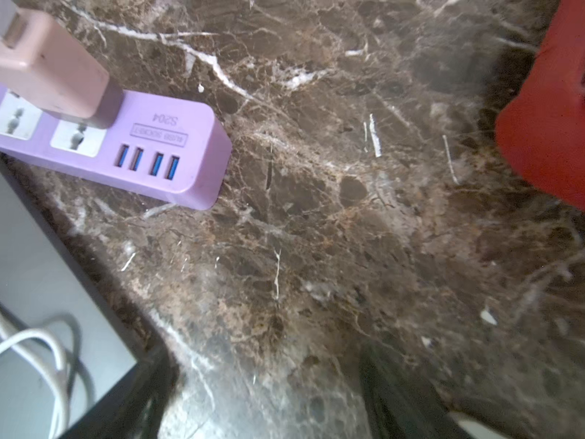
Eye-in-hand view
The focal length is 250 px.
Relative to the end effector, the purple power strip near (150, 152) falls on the left.
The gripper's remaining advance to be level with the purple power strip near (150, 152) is 6.9 cm.
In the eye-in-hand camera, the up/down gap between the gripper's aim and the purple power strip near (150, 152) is 5.8 cm up.
